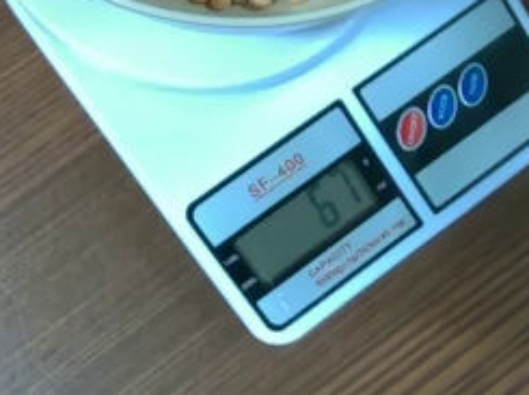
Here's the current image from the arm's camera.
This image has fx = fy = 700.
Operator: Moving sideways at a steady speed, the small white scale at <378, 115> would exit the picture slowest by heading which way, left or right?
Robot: left
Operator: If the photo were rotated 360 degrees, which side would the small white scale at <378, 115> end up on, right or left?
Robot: right
